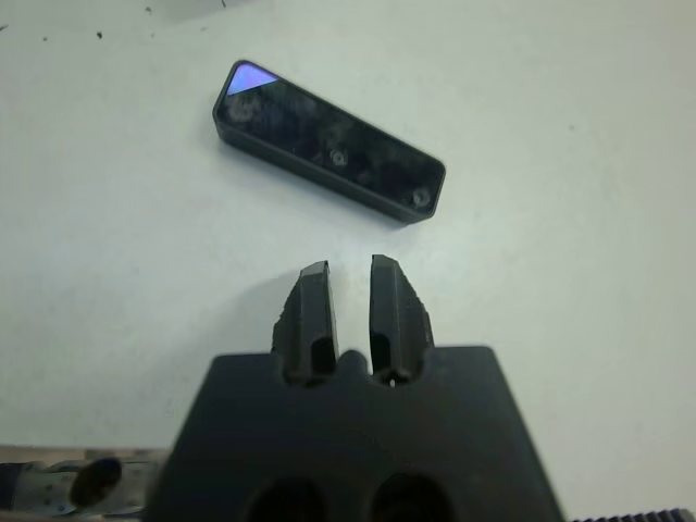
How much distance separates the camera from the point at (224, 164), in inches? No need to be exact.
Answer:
5
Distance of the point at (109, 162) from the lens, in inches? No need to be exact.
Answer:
4
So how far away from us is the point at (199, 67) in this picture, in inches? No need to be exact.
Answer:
5
